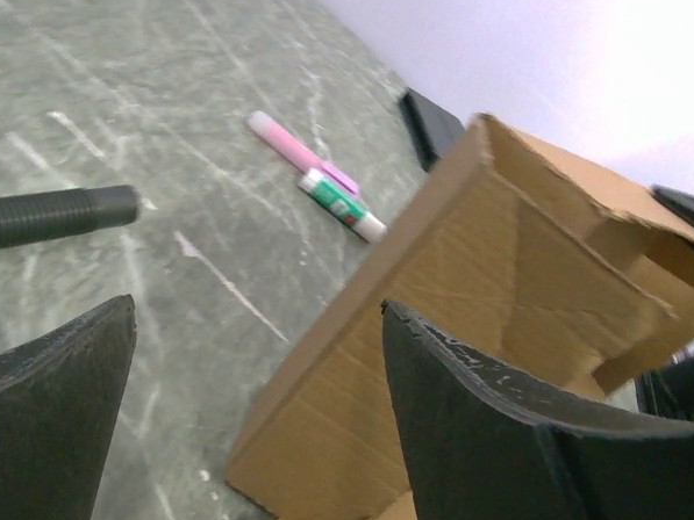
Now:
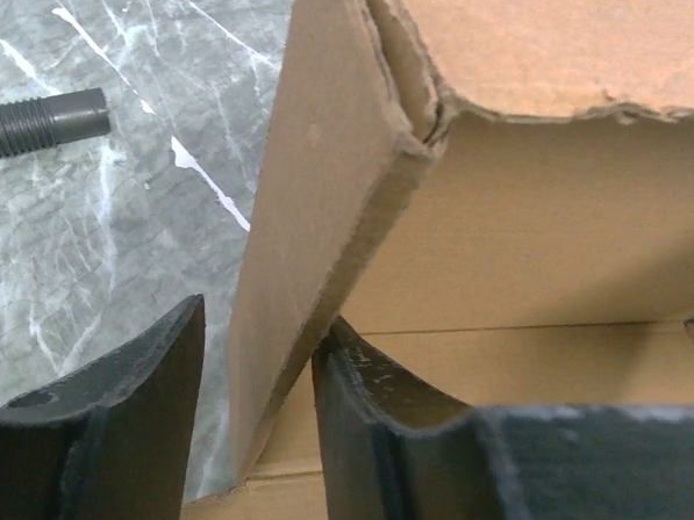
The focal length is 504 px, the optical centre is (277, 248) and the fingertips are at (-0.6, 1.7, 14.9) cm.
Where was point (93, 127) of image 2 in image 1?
[122, 218]
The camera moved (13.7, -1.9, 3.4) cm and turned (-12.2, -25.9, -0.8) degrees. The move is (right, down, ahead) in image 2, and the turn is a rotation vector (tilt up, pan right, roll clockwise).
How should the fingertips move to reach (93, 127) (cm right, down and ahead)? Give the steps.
Match in image 1: (122, 218)
Lens distortion: small
Without the rotation = (122, 218) rotated by (12.2, 25.9, 0.8) degrees = (356, 108)
Parallax in x = 356 - 93 = 263 px
Pixels from centre = 356 - 277 = 79 px
Depth = (focal length · move right - pixels from centre · move ahead) / parallax = (504 · 13.7 - 79 · 3.4) / 263 = (6904.8 - 268.6) / 263 = 6636.2 / 263 = 25.2 cm
Right of the camera = (x - centre x) · depth / focal length = (93 - 277) · 25.2 / 504 = -9.2 cm
Down from the camera = (y - centre y) · depth / focal length = (127 - 248) · 25.2 / 504 = -6.0 cm
From the fingertips = (right, down, depth) - fingertips = (-9.2, -6.0, 25.2) - (-0.6, 1.7, 14.9) = (-8.6, -7.7, 10.3) cm
Would the fingertips close on that exact spot? no
